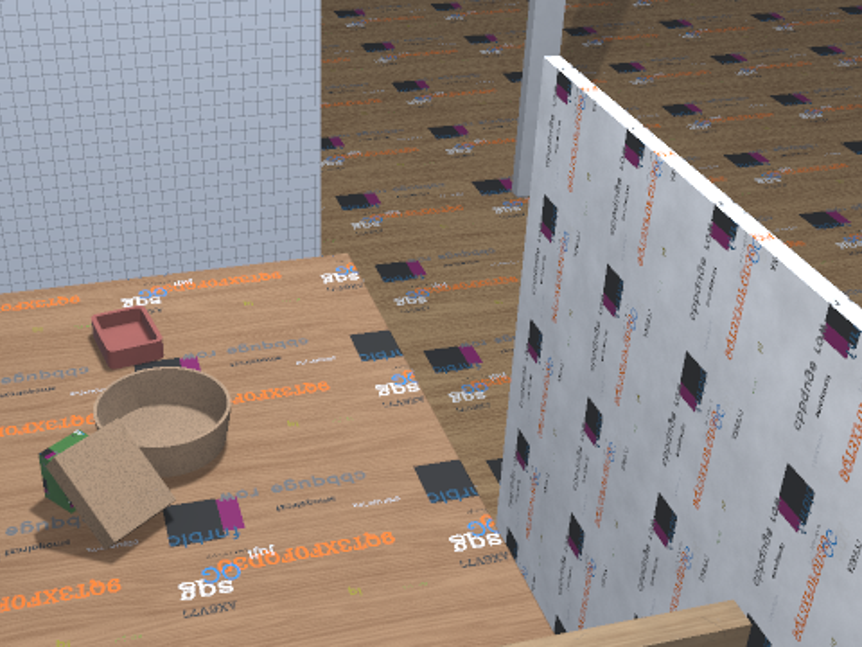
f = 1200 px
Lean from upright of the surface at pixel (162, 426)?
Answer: 90°
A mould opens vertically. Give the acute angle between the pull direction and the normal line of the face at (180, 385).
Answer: 81°
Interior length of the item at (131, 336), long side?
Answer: 70 mm
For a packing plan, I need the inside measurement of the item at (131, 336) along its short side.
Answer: 50 mm
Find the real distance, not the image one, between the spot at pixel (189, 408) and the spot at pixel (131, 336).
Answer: 149 mm
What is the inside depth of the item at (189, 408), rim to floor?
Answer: 38 mm
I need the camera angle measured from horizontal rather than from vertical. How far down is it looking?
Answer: 32°
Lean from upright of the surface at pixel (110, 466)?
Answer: 50°
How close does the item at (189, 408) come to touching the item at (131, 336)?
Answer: 72 mm
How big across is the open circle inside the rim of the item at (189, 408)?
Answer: 124 mm
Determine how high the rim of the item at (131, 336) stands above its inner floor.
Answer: 18 mm
